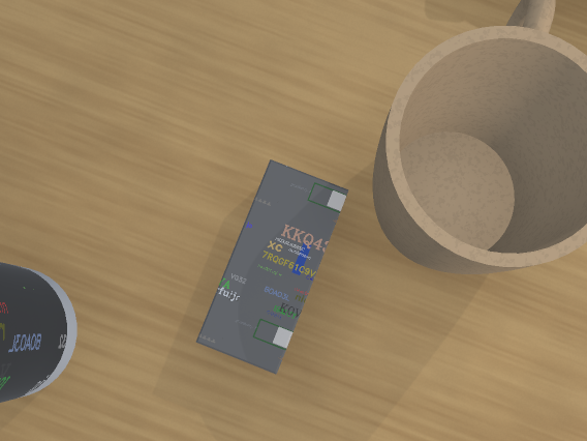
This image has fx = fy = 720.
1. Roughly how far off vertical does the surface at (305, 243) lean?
90 deg.
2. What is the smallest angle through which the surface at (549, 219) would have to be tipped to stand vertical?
3 deg.
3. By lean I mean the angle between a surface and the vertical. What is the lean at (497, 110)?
5 deg.
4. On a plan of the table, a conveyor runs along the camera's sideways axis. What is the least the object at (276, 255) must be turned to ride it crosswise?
25 deg.
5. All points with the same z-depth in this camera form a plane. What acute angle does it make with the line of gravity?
82 deg.
